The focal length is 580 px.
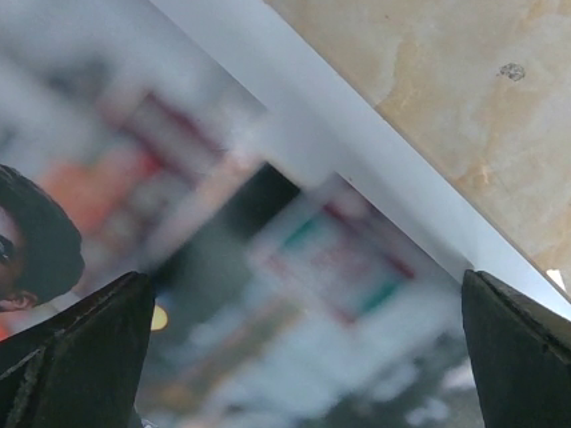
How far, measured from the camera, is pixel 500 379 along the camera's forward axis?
0.117 meters

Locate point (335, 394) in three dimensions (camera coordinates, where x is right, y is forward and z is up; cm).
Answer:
(1.5, 17.0, -5.3)

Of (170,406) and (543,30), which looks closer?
(543,30)

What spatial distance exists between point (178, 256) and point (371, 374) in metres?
0.065

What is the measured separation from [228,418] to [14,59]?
11.6cm

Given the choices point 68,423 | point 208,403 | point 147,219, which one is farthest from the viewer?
point 208,403

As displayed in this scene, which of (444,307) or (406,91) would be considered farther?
(444,307)

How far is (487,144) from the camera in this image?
137 mm

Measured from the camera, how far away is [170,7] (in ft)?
0.406

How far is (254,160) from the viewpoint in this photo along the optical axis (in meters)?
0.138

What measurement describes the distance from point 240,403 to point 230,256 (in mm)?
51

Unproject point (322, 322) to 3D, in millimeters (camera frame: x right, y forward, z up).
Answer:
(10, 159, -30)

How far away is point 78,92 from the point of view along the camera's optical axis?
0.133 meters

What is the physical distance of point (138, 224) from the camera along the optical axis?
148mm

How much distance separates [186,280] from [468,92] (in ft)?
0.281

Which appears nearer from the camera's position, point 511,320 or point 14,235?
point 511,320

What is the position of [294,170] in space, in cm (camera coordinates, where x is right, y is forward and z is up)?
(0.2, 13.9, 1.1)

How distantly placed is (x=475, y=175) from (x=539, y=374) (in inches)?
2.24

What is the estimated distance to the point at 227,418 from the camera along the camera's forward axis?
17.7cm

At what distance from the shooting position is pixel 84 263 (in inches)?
6.05

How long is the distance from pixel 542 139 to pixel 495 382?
59mm

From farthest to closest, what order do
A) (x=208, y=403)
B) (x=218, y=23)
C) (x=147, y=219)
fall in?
(x=208, y=403) → (x=147, y=219) → (x=218, y=23)

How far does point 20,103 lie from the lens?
0.441ft
